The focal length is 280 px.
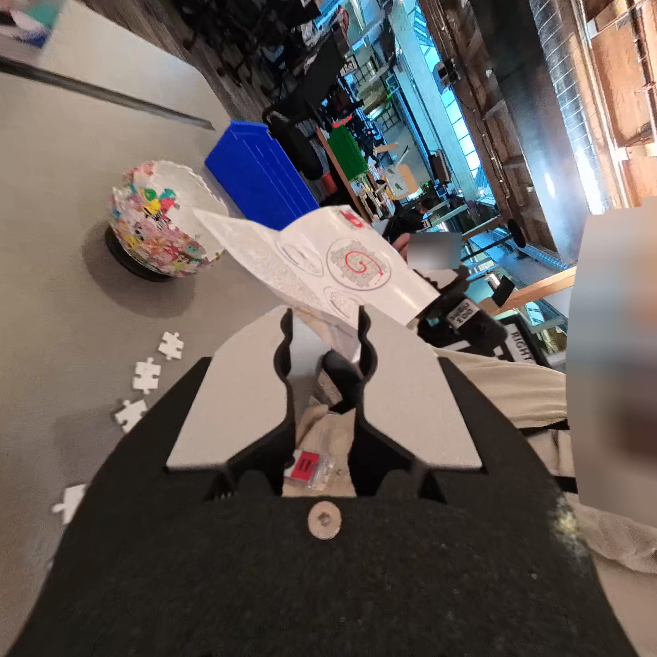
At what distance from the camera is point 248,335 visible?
0.104 metres

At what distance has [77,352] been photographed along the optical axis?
0.263 m

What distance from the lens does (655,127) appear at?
7.635 feet

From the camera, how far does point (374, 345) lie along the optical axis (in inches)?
3.88

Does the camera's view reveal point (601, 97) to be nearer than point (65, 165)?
No

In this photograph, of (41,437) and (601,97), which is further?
(601,97)

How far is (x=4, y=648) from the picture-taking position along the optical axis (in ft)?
0.559

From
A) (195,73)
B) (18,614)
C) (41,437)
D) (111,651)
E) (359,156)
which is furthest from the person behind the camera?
(359,156)

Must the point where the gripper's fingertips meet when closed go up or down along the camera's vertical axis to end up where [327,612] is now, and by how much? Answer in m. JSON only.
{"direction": "down", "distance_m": 0.050}

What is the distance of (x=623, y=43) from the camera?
2.675 metres

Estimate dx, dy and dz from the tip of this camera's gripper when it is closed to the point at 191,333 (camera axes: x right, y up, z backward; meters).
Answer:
(-0.186, -0.016, -0.234)

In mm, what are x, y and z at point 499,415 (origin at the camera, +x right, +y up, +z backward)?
(45, -23, -73)

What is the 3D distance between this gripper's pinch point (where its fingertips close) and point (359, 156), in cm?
187.4

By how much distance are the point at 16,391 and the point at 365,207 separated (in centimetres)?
179.8

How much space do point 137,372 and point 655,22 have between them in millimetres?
4785

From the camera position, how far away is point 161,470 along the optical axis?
0.199 feet

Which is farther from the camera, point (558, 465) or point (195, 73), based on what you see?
point (195, 73)

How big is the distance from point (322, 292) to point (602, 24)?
14.606 ft

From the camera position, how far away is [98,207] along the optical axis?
34.0 centimetres

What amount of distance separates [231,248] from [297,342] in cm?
41.9

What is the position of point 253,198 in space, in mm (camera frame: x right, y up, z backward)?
(-160, 278, -590)

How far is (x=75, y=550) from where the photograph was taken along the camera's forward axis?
49 mm

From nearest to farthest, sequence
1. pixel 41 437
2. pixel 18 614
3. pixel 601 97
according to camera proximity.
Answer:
pixel 18 614 → pixel 41 437 → pixel 601 97

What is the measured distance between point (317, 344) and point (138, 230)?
1.407 ft

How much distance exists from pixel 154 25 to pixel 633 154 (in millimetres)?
4522

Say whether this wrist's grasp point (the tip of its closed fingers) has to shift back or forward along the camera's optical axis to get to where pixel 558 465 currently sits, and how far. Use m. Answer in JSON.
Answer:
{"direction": "forward", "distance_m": 0.165}

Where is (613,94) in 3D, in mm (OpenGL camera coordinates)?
(3032, 2486, -2934)
